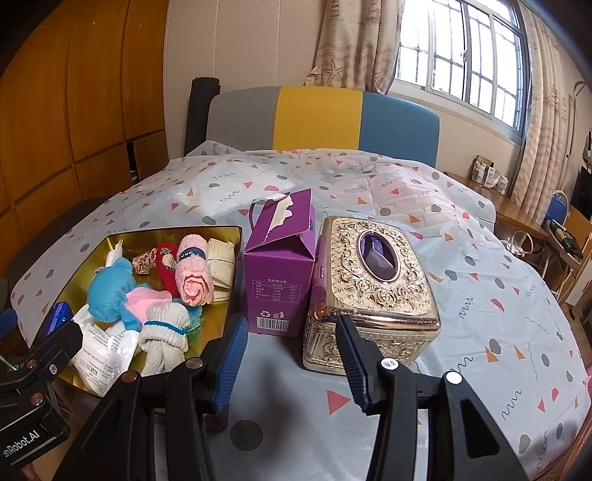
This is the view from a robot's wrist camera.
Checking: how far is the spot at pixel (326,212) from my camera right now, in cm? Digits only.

52.9

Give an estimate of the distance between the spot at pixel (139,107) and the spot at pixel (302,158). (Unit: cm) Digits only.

110.8

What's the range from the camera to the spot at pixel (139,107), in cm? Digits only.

98.6

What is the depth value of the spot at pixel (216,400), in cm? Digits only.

5.9

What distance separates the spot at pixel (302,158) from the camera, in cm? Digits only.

92.8

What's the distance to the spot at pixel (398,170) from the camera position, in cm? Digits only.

69.7

